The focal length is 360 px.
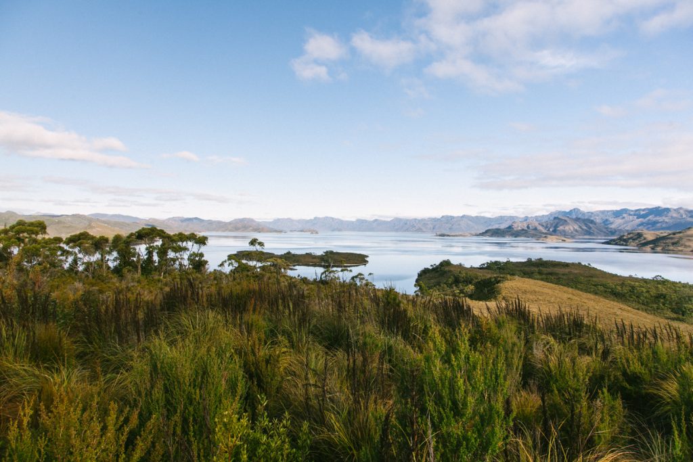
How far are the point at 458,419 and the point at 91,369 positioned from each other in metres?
3.93

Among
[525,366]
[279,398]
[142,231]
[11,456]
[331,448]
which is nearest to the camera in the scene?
[11,456]

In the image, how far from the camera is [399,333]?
17.9 ft

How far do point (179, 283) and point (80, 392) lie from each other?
17.7 ft

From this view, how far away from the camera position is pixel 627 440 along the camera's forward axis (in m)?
3.51

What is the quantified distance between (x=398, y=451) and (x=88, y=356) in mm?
3993

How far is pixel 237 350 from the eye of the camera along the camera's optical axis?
4.13m

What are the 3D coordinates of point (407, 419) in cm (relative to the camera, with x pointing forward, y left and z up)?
(262, -44, -137)

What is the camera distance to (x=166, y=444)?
91.3 inches

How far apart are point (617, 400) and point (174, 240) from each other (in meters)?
36.2

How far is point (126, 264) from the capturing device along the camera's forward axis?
3136cm

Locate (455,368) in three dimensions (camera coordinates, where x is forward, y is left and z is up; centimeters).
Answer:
(271, -82, -104)

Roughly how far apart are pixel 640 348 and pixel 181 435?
7012 millimetres

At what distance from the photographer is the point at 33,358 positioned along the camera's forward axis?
398cm

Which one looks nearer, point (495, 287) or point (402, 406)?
point (402, 406)

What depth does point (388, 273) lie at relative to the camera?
43.7 metres

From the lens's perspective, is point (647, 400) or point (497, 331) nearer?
point (647, 400)

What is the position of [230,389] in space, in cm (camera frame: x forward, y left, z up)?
(302, 98, -134)

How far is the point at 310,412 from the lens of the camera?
310 centimetres

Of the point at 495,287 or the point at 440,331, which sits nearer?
the point at 440,331

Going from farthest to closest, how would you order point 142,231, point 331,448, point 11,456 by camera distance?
point 142,231 > point 331,448 > point 11,456

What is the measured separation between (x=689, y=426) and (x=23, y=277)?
1046 centimetres

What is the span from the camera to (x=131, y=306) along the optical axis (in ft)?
18.0
